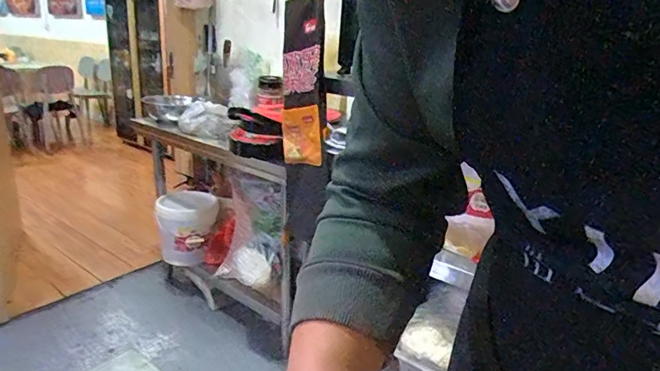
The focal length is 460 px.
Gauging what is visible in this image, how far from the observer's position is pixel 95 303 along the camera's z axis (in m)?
2.17

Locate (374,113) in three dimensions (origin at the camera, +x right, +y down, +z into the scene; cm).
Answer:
(3.4, -5.6, 35.5)

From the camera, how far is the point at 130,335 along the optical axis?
1.90 meters

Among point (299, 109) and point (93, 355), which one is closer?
point (299, 109)

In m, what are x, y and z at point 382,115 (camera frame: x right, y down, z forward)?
(0.041, -0.054, 0.355)

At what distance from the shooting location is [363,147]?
36.8cm

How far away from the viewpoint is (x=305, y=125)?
50.05 inches

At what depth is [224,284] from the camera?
206.8 centimetres

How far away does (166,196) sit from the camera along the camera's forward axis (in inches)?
86.09

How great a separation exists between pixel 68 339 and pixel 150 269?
31.33 inches

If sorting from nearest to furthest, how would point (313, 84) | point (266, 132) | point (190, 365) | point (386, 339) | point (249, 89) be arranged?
point (386, 339), point (313, 84), point (266, 132), point (190, 365), point (249, 89)

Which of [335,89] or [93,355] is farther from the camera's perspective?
[93,355]

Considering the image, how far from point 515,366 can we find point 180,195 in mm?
1975

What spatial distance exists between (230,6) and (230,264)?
1.14 metres

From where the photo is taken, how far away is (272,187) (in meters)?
1.73

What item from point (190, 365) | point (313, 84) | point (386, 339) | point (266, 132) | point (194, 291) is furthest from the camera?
point (194, 291)

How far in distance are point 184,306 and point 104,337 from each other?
350 millimetres

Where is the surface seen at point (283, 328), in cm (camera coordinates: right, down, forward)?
(-18.2, 56.3, 180.0)

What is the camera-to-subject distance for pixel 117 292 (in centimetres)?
229.9

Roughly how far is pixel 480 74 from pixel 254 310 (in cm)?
186.5

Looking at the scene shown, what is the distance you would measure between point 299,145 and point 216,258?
41.12 inches

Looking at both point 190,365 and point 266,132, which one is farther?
point 190,365

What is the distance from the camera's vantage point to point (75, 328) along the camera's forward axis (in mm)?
1901
